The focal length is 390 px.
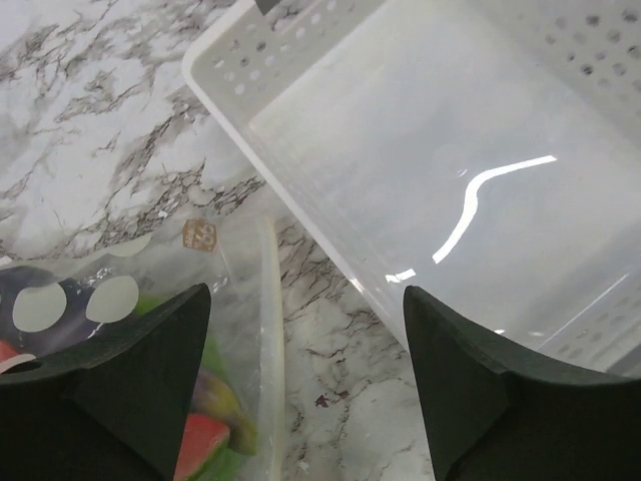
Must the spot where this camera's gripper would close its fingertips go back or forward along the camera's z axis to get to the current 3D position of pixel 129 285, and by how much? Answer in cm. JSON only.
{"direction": "forward", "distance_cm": 6.8}

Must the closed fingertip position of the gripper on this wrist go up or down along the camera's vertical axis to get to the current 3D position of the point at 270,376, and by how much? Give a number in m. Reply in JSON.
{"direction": "down", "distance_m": 0.051}

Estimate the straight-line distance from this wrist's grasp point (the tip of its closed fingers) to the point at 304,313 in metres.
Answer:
0.144

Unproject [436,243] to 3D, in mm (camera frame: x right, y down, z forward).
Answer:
(79, -2, 276)

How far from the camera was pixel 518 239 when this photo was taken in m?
0.265

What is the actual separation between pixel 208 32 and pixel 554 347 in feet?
0.969

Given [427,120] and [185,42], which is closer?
[427,120]

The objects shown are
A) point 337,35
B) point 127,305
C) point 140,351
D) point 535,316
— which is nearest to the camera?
point 140,351

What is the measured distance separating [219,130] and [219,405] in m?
0.221

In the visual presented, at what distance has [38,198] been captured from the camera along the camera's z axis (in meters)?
0.354

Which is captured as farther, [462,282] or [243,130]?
[243,130]

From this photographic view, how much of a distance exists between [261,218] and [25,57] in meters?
0.305

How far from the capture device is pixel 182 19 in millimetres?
350

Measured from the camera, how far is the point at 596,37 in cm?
22.4

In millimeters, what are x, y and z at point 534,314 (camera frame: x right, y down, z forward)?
(139, 45, 258)

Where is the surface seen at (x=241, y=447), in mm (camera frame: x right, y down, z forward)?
(-41, 100, 194)

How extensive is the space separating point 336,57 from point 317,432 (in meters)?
0.283

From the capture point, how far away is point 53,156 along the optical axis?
0.358 metres

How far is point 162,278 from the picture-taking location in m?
0.232

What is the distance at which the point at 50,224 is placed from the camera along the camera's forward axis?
0.348 metres

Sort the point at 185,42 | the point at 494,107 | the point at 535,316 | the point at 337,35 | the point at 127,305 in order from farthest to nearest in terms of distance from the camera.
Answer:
the point at 185,42 > the point at 337,35 > the point at 494,107 > the point at 535,316 > the point at 127,305

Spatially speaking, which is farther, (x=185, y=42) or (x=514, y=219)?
(x=185, y=42)

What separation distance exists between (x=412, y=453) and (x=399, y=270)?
12.4 centimetres

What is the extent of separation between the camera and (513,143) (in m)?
0.273

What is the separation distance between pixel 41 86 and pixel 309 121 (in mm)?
274

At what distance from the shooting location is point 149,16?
0.358m

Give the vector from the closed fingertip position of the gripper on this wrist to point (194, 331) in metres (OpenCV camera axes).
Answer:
(-0.036, 0.010, -0.018)
